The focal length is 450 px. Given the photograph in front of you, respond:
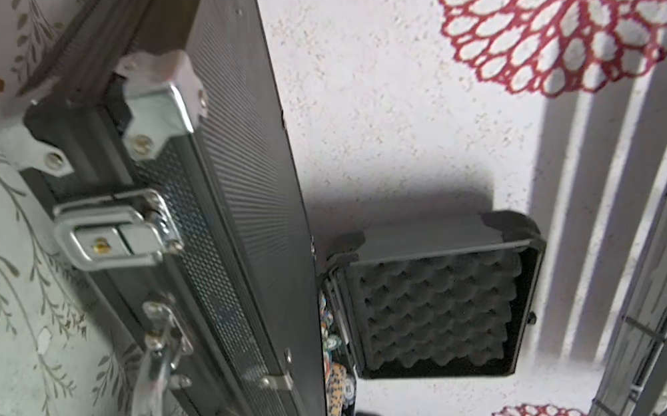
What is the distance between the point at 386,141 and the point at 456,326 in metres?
0.262

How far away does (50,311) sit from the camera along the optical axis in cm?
18.4

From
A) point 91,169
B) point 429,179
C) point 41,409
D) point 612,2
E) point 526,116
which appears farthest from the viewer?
point 429,179

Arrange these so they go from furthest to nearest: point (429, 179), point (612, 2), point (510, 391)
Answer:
point (510, 391)
point (429, 179)
point (612, 2)

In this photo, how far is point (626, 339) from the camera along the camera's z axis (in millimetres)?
594

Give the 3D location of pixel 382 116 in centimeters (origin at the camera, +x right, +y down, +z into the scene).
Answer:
(4.9, -9.8, 54.4)

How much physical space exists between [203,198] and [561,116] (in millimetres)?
465

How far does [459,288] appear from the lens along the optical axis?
0.610 meters

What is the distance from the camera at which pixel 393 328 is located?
26.05 inches

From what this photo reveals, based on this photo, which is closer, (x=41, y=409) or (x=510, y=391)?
(x=41, y=409)

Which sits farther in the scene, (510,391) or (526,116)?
(510,391)

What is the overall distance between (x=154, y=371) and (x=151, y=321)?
0.058ft

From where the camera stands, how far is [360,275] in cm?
56.0

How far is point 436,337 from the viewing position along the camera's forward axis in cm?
69.2

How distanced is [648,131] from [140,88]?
20.74 inches

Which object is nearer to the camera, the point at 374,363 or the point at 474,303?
the point at 474,303

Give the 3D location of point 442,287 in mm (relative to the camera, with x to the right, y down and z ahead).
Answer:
(117, 88, 603)

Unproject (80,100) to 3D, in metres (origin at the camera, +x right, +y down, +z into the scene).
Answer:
(-0.071, -0.029, 0.113)

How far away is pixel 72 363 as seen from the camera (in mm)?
198

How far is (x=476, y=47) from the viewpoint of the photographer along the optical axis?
483 millimetres

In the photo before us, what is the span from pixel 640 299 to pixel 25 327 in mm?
560

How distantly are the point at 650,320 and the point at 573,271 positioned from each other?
11.7 cm

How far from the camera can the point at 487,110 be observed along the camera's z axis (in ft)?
1.730
